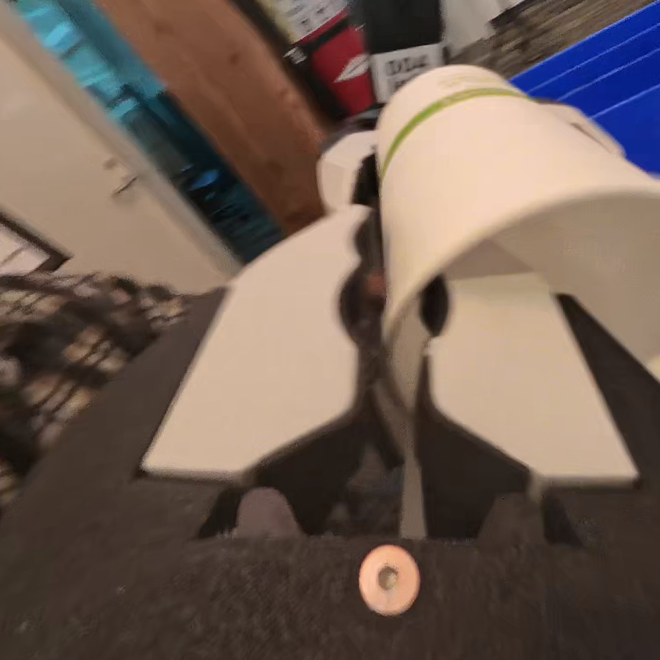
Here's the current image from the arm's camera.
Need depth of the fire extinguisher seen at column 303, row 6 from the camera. It's 63.1 centimeters away.
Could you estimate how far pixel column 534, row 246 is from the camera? It's roughly 11.9 centimeters from the lens.
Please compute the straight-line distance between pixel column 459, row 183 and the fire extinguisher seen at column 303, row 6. Best guess: 68.8 centimeters.
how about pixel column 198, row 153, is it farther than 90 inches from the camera Yep
